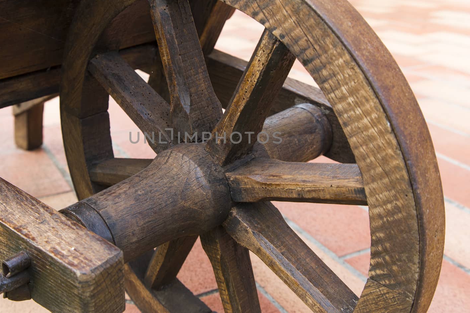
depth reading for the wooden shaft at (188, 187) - 94.0 centimetres.
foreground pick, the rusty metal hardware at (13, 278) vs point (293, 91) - The rusty metal hardware at (13, 278).
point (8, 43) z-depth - 107.0 centimetres.
